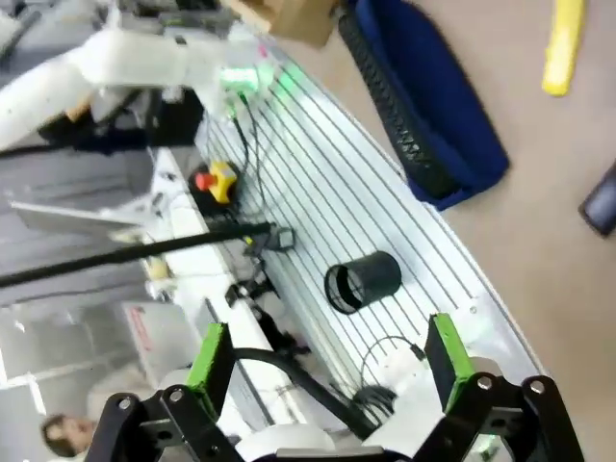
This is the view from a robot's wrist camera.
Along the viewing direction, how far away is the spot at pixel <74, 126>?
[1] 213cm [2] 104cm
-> [1] 213cm
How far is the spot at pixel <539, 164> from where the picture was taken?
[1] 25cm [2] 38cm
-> [1] 25cm
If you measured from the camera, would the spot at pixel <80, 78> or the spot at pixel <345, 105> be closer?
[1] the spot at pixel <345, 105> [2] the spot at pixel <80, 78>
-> [1] the spot at pixel <345, 105>
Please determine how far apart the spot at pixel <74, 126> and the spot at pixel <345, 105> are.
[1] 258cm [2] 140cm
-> [1] 258cm
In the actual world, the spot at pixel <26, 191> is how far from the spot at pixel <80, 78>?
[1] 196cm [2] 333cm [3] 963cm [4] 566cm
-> [2] 333cm
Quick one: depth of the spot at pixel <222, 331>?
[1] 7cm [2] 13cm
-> [2] 13cm
